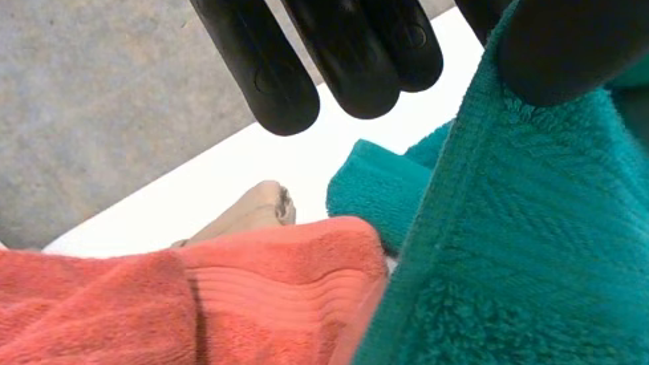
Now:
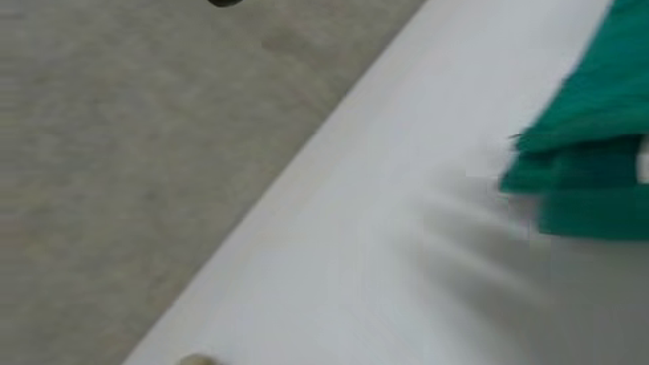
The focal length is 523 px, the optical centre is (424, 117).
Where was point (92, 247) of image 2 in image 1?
[178, 67]
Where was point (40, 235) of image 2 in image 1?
[142, 40]
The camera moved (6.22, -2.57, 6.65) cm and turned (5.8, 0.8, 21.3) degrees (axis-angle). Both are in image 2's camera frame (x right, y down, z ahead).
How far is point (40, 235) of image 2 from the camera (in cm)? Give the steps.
In image 1: (142, 40)
Lens distortion: small
Corrected for the turn = (142, 40) rotated by (-5.8, -0.8, -21.3) degrees = (133, 201)
Shift in x = 133 - 40 = 93 px
Pixels from centre = 133 - 424 = -291 px
Depth = (focal length × move right - pixels from centre × move ahead) / shift = (523 × 6.22 - (-291) × 6.65) / 93 = (3253.06 - (-1935.15)) / 93 = 5188.21 / 93 = 55.8 cm
